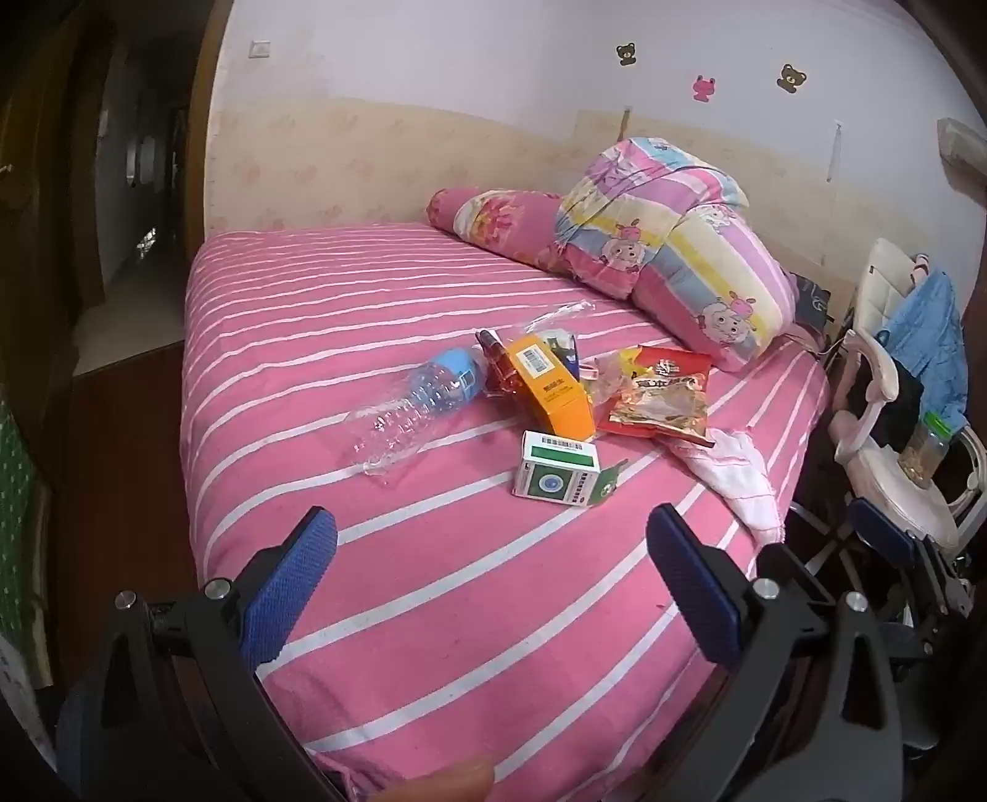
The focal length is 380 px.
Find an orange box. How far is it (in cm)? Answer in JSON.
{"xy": [560, 396], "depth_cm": 33.9}
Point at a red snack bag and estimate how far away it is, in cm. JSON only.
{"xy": [663, 391], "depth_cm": 46.7}
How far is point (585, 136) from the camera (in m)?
1.845
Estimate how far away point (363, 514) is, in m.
0.265
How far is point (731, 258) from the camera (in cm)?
60.4
